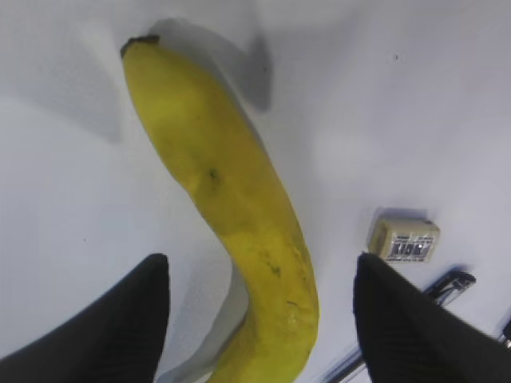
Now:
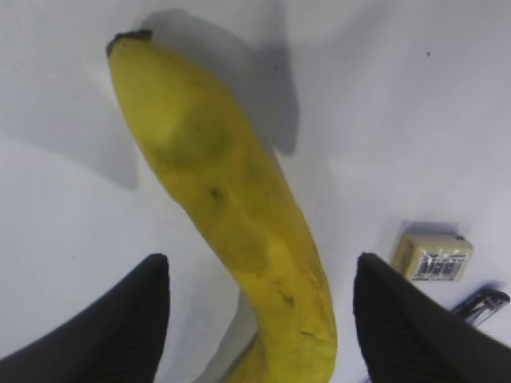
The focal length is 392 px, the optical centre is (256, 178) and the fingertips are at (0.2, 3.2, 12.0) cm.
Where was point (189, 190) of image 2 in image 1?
[190, 171]
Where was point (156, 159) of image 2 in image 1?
[162, 146]
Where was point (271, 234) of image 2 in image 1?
[260, 211]
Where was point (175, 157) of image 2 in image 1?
[179, 144]
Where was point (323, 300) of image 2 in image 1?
[306, 272]
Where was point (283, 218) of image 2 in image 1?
[271, 197]
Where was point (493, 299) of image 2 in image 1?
[461, 280]
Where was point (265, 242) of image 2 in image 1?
[255, 219]
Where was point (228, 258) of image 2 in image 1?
[223, 233]
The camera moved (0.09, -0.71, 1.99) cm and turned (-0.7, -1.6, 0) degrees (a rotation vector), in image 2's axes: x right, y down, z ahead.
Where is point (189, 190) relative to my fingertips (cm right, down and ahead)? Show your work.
Same point in image 1: (190, 171)
Lens distortion: small
With the camera's turn undone = (190, 171) rotated by (0.7, 1.6, 0) degrees = (201, 166)
Disparity in y = 166 − 190 = -24 px
Pixels from centre = 166 − 178 = -12 px
Depth = (focal length × move down − pixels from centre × move ahead) / disparity = (392 × (-0.71) − (-12) × 1.99) / (-24) = (-278.32 − (-23.88)) / (-24) = -254.44 / (-24) = 10.6 cm
Right of the camera = (x − centre x) × depth / focal length = (189 − 256) × 10.6 / 392 = -1.8 cm
Down from the camera = (y − centre y) × depth / focal length = (190 − 178) × 10.6 / 392 = 0.3 cm
From the fingertips = (right, down, depth) − fingertips = (-1.8, 0.3, 10.6) − (0.2, 3.2, 12.0) = (-2.0, -2.9, -1.4) cm
Between the fingers? no
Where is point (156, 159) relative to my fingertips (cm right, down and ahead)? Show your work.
Same point in image 1: (162, 146)
Lens distortion: small
With the camera's turn undone = (162, 146) rotated by (0.7, 1.6, 0) degrees = (173, 141)
Disparity in y = 141 − 159 = -18 px
Pixels from centre = 141 − 178 = -37 px
Depth = (focal length × move down − pixels from centre × move ahead) / disparity = (392 × (-0.71) − (-37) × 1.99) / (-18) = (-278.32 − (-73.63)) / (-18) = -204.69 / (-18) = 11.4 cm
Right of the camera = (x − centre x) × depth / focal length = (156 − 256) × 11.4 / 392 = -2.9 cm
Down from the camera = (y − centre y) × depth / focal length = (159 − 178) × 11.4 / 392 = -0.6 cm
From the fingertips = (right, down, depth) − fingertips = (-2.9, -0.6, 11.4) − (0.2, 3.2, 12.0) = (-3.1, -3.8, -0.6) cm
Between the fingers? no
